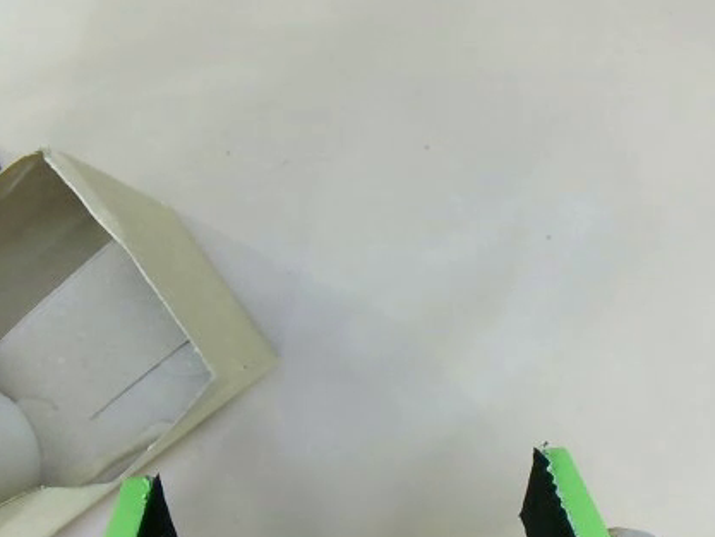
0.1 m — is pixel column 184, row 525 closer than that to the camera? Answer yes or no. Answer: No
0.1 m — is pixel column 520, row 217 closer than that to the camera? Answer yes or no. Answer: No
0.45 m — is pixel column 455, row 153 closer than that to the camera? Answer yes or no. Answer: Yes
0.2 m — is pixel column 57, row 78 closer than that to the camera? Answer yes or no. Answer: No
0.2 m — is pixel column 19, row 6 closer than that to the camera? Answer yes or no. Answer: No
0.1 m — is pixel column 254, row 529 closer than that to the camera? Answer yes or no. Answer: No
